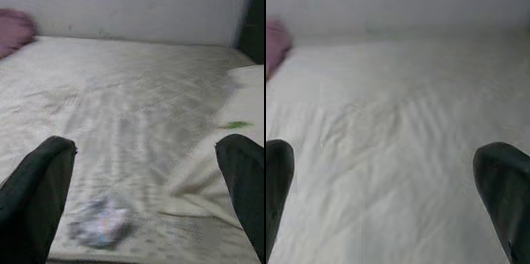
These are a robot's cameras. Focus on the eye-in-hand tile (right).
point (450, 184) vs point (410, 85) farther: point (410, 85)
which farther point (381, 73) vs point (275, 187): point (381, 73)
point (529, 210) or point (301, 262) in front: point (529, 210)
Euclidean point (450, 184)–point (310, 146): 29.4 centimetres
